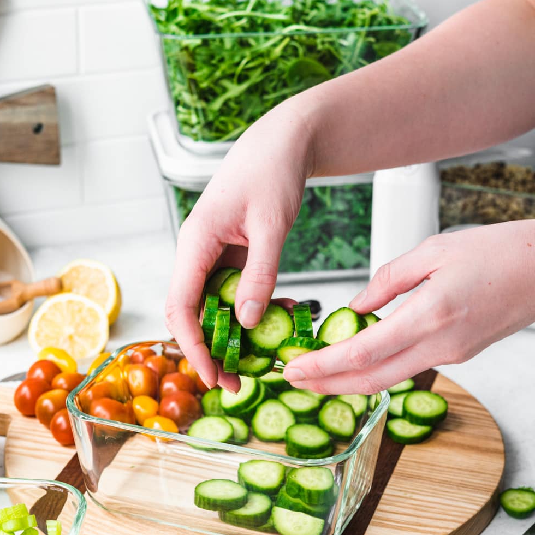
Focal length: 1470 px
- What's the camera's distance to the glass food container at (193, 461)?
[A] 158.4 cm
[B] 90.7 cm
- B
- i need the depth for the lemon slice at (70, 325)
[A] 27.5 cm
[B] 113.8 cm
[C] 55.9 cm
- B
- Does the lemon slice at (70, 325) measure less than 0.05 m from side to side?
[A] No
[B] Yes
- A
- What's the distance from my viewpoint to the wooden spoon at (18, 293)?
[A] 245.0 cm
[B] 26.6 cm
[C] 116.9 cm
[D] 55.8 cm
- C
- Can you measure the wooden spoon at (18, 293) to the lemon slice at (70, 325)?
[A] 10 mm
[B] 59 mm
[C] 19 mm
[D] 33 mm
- B
